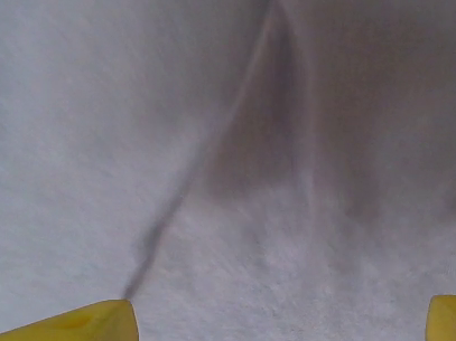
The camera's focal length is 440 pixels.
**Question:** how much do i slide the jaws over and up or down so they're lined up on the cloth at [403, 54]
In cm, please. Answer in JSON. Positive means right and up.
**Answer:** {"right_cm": 3.6, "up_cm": 4.4}

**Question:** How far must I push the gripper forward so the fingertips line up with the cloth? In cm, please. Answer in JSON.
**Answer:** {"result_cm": 5.7}

